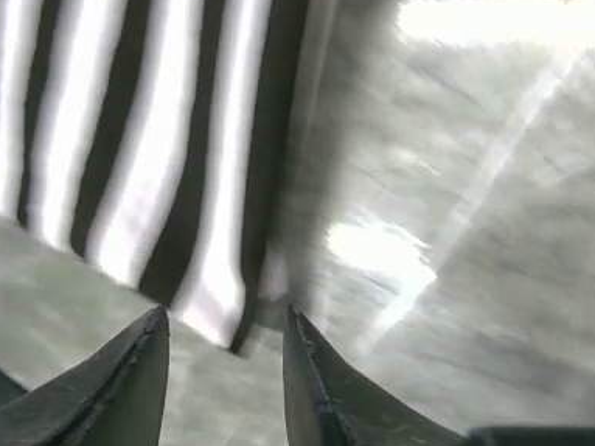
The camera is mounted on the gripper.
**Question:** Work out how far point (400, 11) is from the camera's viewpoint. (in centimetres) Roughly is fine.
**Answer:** Point (400, 11) lies at roughly 19 centimetres from the camera.

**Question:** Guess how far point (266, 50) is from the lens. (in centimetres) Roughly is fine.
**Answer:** The distance between the lens and point (266, 50) is 20 centimetres.

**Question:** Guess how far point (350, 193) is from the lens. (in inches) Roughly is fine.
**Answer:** The range from the camera to point (350, 193) is 8 inches.

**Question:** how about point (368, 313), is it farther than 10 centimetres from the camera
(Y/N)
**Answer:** Y

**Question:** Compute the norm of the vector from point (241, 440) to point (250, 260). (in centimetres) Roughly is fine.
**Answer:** Measured in 3D, the distance from point (241, 440) to point (250, 260) is 8 centimetres.

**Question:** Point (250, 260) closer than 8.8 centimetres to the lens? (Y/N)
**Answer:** N

